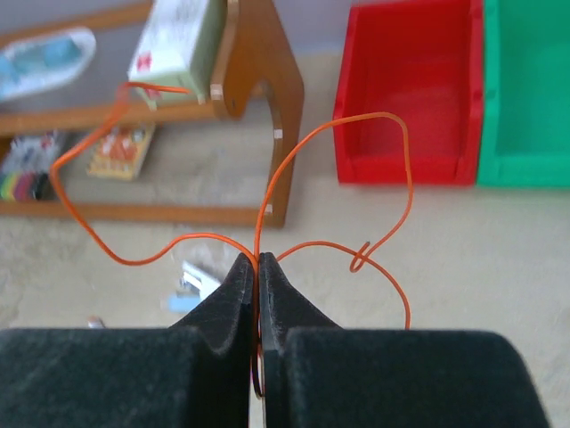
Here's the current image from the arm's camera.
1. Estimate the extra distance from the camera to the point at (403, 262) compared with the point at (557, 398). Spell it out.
Seventy millimetres
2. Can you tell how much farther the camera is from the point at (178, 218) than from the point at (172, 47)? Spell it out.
One hundred forty-seven millimetres
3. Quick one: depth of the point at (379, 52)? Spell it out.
Four hundred twenty-eight millimetres
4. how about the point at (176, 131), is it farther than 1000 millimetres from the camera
No
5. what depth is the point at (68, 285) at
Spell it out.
Four hundred seventy-four millimetres
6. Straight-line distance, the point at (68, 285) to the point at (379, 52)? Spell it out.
Four hundred sixty-seven millimetres
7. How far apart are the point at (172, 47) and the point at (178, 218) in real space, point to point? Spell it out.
Two hundred millimetres
